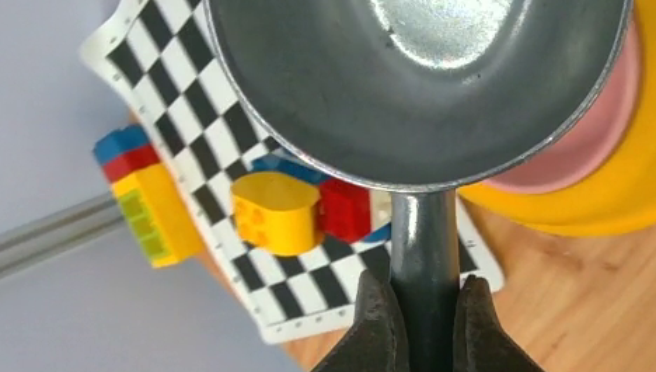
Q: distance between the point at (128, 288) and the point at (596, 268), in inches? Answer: ~20.7in
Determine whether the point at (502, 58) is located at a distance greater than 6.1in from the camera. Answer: No.
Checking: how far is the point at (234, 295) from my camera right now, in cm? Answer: I'd say 64.8cm.
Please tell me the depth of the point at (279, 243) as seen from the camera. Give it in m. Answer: It's roughly 0.380m from the lens.
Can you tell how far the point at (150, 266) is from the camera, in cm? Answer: Roughly 72.0cm.
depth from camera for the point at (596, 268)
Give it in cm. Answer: I'd estimate 31.6cm.
